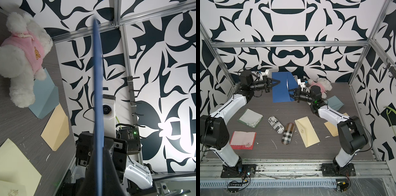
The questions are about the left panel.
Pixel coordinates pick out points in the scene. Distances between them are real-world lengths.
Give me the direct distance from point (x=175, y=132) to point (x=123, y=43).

65.2cm

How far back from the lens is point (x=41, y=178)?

45.6cm

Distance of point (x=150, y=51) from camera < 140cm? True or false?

true

